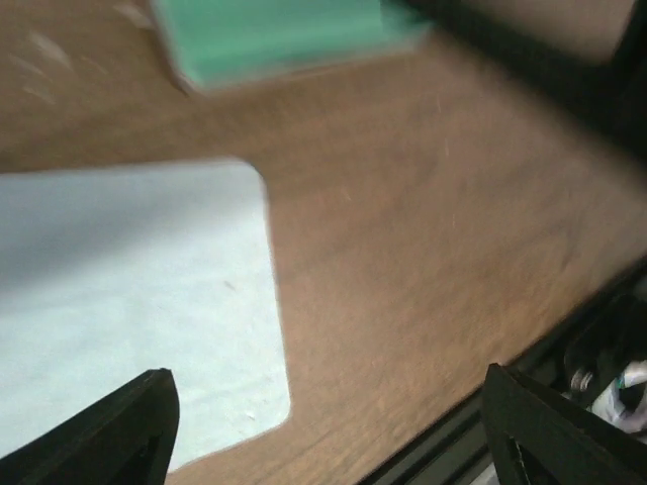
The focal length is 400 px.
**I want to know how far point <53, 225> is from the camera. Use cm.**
15.7 cm.

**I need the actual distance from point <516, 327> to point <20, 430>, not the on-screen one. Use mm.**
305 mm.

